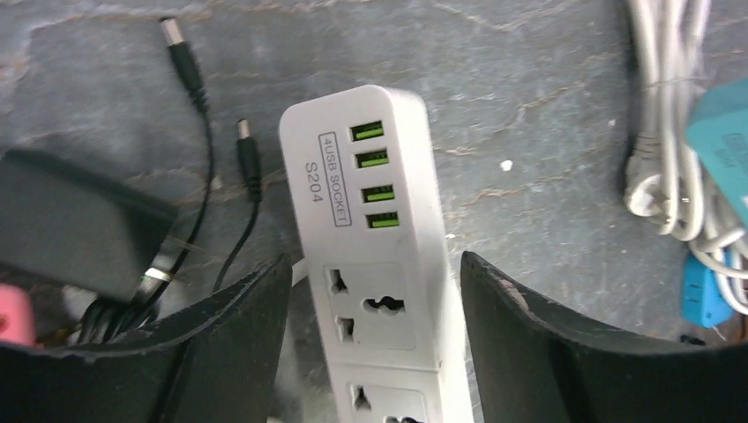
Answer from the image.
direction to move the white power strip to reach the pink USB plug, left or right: left
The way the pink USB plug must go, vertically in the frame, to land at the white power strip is up.
